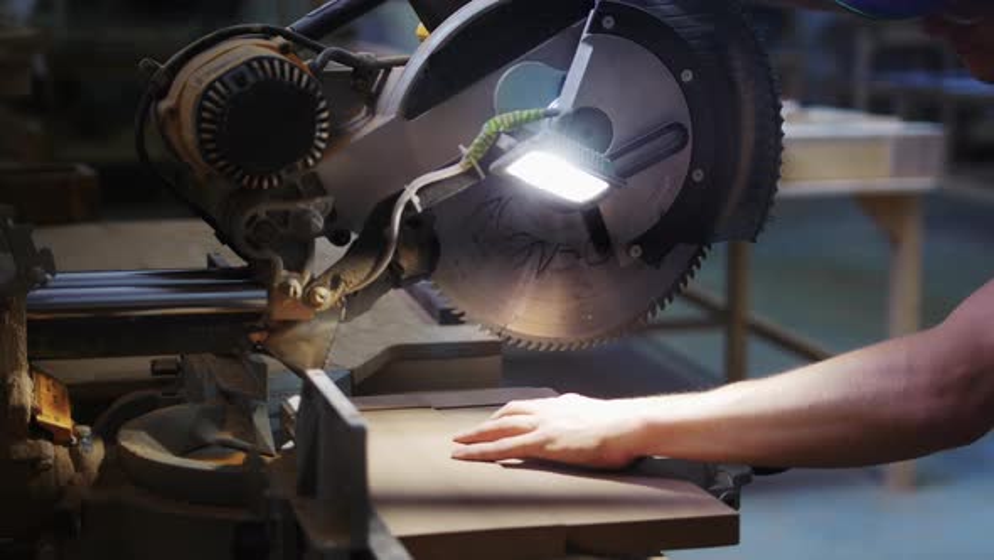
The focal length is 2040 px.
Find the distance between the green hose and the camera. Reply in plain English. Seen from the camera, the green hose lies at a depth of 1.8 metres.
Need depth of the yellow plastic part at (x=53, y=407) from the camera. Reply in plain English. Looking through the camera, the yellow plastic part at (x=53, y=407) is about 1.9 metres away.
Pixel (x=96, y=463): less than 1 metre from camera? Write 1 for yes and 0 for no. 0
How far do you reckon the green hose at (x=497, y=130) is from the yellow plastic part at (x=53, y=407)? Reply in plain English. The distance separating the green hose at (x=497, y=130) and the yellow plastic part at (x=53, y=407) is roughly 0.5 metres.
